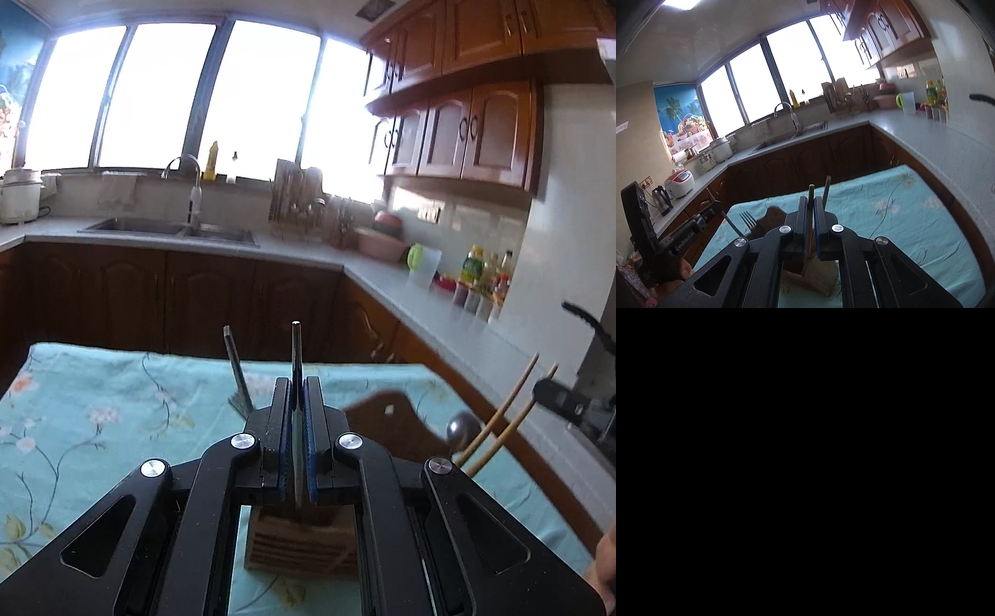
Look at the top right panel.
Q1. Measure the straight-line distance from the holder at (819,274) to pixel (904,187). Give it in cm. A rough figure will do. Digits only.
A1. 36

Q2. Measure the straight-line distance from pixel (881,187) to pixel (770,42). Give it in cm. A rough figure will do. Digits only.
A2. 212

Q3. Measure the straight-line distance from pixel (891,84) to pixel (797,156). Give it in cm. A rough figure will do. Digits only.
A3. 121

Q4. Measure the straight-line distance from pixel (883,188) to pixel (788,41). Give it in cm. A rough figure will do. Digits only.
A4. 201

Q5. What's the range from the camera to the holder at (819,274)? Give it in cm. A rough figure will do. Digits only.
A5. 17

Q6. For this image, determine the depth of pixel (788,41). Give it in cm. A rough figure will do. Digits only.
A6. 141

